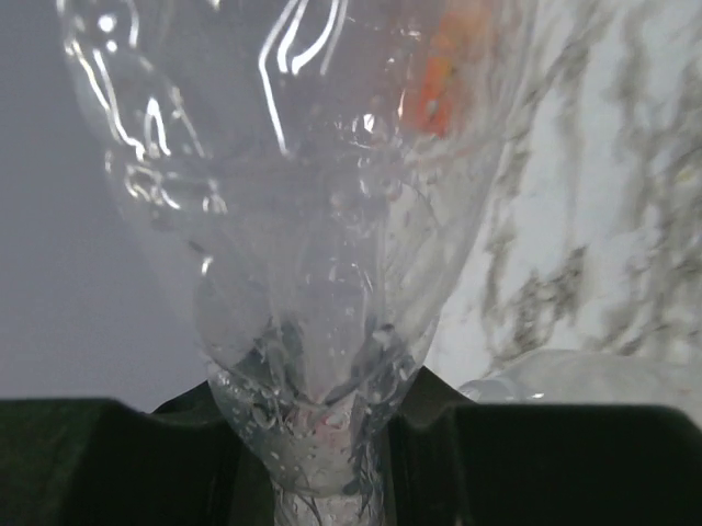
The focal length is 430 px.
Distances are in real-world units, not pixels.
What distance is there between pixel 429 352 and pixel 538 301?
0.605 feet

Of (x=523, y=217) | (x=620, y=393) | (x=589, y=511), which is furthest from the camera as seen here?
(x=523, y=217)

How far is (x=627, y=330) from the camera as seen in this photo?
0.336 m

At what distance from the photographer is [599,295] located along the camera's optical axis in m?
0.361

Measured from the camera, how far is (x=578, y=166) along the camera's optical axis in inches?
15.52

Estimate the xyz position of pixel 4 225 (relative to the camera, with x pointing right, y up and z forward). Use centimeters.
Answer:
(-40.1, 4.9, 48.7)

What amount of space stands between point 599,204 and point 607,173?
2.7cm

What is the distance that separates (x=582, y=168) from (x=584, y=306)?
4.98 inches

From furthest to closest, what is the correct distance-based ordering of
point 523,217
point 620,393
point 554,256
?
point 523,217 → point 554,256 → point 620,393

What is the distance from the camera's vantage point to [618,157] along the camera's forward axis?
0.361 m

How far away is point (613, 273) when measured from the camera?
351mm

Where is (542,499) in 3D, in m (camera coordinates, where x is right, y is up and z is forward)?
(0.013, -0.016, 0.030)

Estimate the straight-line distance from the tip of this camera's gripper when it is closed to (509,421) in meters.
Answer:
0.118

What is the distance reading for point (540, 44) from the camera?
1.485 ft

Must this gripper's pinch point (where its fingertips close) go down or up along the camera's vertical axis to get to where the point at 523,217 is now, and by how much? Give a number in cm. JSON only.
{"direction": "up", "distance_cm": 7.2}

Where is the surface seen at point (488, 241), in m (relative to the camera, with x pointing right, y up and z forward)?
(0.153, 0.030, 0.489)

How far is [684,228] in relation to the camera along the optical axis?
12.12 inches

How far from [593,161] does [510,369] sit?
21.3 centimetres

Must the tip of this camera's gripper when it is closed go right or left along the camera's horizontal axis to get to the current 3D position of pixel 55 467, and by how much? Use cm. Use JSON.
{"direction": "left", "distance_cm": 1.6}

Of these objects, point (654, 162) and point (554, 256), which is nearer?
point (654, 162)

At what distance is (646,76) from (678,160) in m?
0.082

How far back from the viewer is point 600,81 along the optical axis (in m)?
0.384

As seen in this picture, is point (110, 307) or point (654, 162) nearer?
point (654, 162)

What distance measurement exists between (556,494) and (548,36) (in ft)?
1.715

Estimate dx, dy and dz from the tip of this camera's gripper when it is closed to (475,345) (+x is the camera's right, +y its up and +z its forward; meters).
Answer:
(0.144, -0.069, 0.338)

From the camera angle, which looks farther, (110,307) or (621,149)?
(110,307)

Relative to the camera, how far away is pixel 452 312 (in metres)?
0.529
